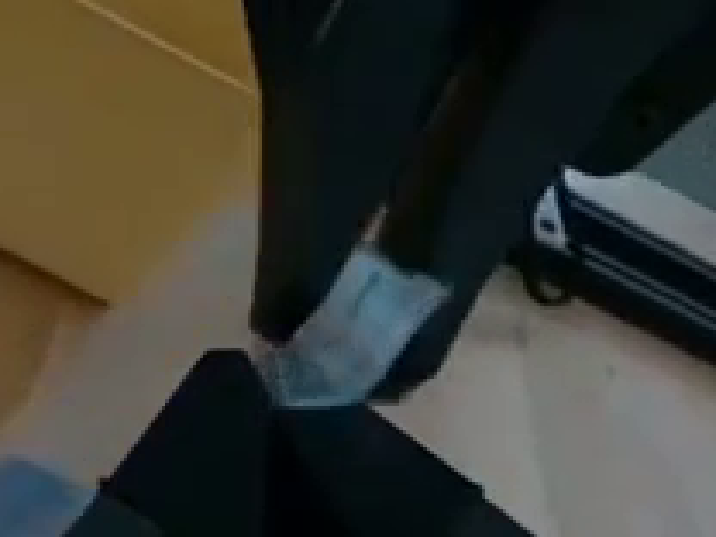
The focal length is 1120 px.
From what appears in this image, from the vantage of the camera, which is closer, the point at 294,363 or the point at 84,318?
the point at 294,363

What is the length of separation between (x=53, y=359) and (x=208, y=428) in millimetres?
312

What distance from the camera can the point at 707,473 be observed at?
0.572 m

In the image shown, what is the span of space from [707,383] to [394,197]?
21.44 inches

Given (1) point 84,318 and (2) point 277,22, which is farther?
(1) point 84,318

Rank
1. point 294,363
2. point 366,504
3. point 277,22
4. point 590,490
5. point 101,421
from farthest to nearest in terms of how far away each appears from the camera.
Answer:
1. point 590,490
2. point 101,421
3. point 277,22
4. point 294,363
5. point 366,504

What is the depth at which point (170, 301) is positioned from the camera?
0.417 m

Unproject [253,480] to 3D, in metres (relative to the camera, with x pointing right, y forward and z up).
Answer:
(-0.007, 0.076, -0.014)

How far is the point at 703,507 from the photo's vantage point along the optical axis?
0.549 metres

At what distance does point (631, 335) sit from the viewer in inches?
24.68

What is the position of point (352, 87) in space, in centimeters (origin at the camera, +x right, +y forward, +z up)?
(-0.1, 11.9, 1.9)

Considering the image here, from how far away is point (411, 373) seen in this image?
0.377ft

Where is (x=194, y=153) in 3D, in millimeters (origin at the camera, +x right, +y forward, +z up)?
(-53, 351, 37)

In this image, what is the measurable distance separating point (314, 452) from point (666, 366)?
56.5cm

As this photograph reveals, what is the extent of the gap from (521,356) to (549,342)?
0.027 metres

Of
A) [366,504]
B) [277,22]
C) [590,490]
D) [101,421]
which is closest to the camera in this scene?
[366,504]

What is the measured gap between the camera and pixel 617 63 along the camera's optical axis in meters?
0.131

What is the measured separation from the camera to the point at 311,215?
11.5 centimetres

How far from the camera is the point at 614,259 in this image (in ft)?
2.128

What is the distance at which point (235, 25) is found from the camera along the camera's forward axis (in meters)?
0.496

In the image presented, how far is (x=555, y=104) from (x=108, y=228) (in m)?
0.272

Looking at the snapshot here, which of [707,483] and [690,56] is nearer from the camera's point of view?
[690,56]

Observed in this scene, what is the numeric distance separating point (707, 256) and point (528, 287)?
194mm
